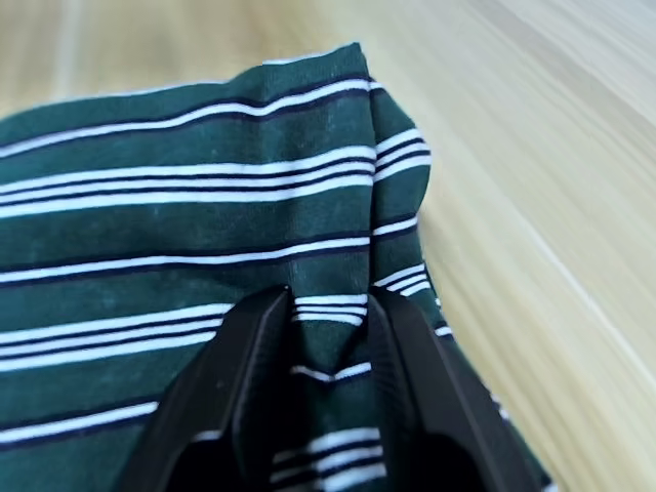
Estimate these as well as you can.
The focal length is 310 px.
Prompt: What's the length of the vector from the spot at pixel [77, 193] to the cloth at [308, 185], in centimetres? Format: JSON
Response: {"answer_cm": 7}

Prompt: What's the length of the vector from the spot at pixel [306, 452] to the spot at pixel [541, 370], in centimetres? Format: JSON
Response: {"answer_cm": 8}

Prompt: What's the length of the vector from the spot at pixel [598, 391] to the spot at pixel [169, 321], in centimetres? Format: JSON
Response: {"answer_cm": 14}

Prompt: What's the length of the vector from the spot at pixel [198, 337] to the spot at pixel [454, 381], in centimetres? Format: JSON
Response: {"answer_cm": 7}

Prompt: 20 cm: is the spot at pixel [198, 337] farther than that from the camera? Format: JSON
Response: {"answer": false}

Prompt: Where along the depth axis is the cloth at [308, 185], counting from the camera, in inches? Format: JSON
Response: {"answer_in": 4}

